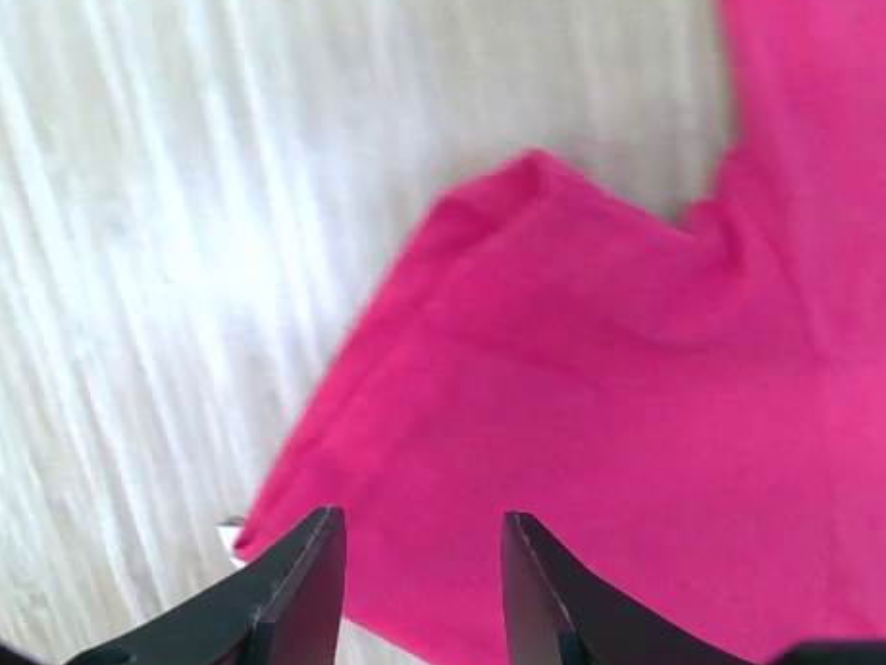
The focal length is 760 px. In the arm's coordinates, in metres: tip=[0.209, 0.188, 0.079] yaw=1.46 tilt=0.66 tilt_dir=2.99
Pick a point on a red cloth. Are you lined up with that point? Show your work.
Red cloth: at (769, 407)
Going straight down, the gripper lands at: (416, 450)
Offset right in the image ≈ 0.100 m
Offset up in the image ≈ 0.012 m
Image right, in the arm's axes = (cos(yaw), sin(yaw)) = (cos(1.46), sin(1.46)) = (0.111, 0.994)
Image up, in the arm's axes = (-sin(yaw), cos(yaw)) = (-0.994, 0.111)
Move = offset right * image right + offset up * image up = 0.100 * (0.111, 0.994) + 0.012 * (-0.994, 0.111) = (-0.001, 0.101) m
Goal = tip + move = (0.209, 0.188) + (-0.001, 0.101) = (0.208, 0.289) m
Length of the move = sqrt((-0.001)^2 + 0.101^2) = 0.101 m
Lined up (within 0.02 m)? 0.101 >= 0.02, so no
